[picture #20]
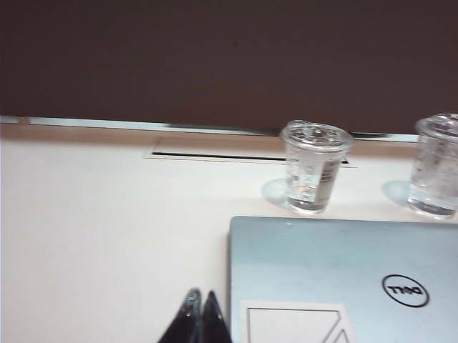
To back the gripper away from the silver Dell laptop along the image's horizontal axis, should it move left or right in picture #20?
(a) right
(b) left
b
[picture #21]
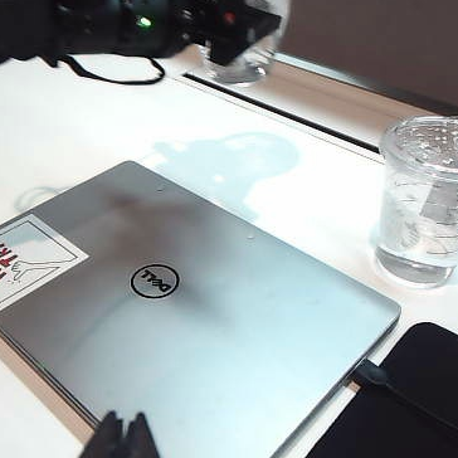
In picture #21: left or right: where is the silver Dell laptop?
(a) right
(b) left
b
